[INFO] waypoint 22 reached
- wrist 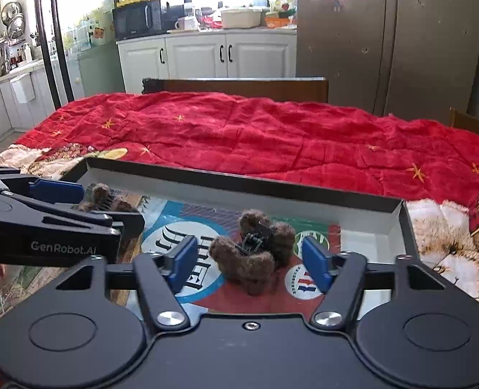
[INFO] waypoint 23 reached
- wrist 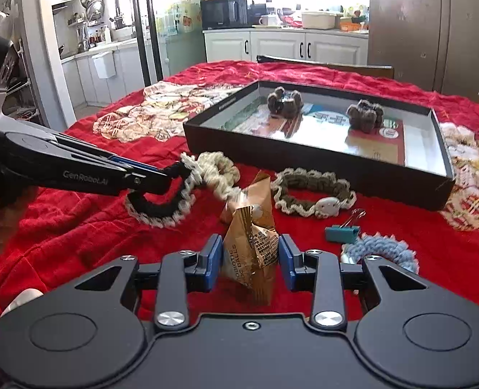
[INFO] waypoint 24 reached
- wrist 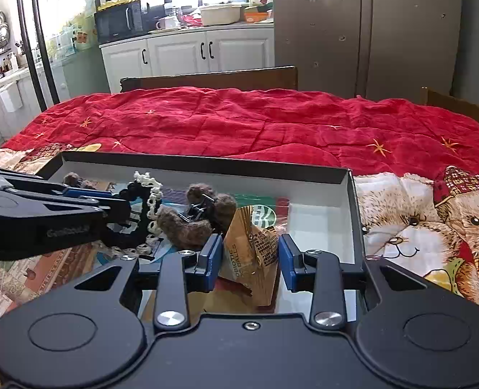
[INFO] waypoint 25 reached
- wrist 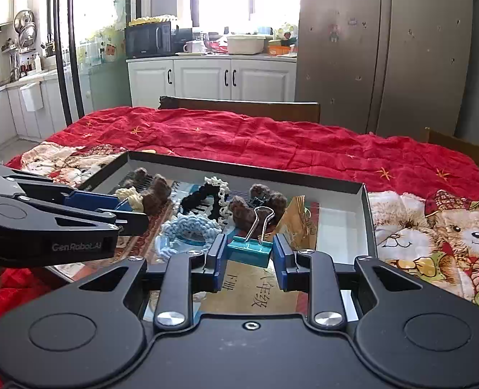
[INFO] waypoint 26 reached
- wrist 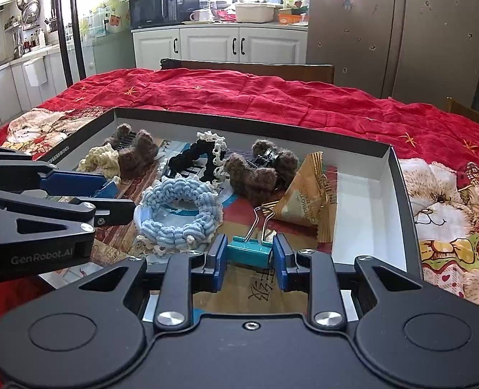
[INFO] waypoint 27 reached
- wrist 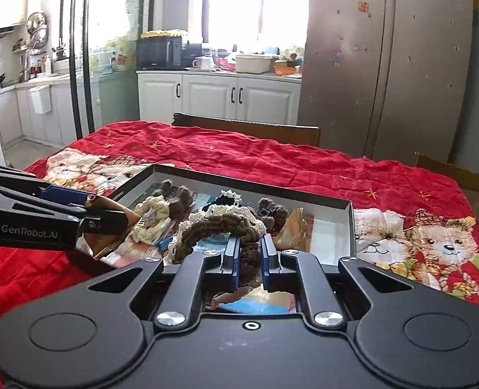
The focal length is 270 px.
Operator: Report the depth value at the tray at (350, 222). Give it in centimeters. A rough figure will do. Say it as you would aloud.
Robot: thirty-two centimetres
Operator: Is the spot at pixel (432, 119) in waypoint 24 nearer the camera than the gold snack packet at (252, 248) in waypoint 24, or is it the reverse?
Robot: the gold snack packet at (252, 248) in waypoint 24
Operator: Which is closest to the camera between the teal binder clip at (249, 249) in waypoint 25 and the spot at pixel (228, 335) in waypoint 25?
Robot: the spot at pixel (228, 335) in waypoint 25
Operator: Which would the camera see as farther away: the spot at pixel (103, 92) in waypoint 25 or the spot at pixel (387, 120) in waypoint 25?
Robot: the spot at pixel (103, 92) in waypoint 25
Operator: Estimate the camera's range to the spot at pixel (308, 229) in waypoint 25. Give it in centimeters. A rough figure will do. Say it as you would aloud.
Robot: twenty-three centimetres
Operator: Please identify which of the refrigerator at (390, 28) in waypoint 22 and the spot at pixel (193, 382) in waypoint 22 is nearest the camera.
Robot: the spot at pixel (193, 382) in waypoint 22
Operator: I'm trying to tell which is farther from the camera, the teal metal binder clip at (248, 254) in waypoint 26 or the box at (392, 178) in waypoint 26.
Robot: the box
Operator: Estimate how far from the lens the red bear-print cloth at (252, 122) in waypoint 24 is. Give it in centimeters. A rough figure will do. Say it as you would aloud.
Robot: thirty-five centimetres
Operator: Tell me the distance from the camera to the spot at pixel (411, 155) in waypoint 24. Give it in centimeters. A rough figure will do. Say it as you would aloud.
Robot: twenty-seven centimetres
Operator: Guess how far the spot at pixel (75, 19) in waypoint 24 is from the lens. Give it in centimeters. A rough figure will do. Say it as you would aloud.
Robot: one hundred forty-three centimetres
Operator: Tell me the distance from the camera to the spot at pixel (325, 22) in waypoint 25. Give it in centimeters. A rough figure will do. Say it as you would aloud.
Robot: one hundred two centimetres
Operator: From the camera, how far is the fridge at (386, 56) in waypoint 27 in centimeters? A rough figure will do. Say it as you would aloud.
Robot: one hundred five centimetres
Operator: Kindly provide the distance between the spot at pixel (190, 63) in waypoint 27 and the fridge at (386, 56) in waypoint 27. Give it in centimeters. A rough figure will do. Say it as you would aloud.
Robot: one hundred forty-six centimetres
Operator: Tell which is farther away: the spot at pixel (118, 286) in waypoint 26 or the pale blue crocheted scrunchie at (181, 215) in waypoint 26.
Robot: the pale blue crocheted scrunchie at (181, 215) in waypoint 26
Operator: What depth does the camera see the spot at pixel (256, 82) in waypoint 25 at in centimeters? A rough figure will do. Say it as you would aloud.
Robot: one hundred sixty-three centimetres
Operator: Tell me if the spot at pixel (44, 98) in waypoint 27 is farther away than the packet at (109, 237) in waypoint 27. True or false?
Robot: true
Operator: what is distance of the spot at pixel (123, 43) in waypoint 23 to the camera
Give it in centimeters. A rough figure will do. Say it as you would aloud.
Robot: two hundred twenty-nine centimetres
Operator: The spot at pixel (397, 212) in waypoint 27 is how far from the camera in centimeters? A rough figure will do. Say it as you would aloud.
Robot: thirty-eight centimetres
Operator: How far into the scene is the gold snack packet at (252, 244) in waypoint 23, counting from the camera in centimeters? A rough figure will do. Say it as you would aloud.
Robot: thirteen centimetres
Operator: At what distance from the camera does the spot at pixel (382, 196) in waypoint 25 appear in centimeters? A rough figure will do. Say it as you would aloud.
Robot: thirty-one centimetres
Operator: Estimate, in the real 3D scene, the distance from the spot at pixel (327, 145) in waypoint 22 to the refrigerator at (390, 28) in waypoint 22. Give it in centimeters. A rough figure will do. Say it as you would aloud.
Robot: ninety-nine centimetres
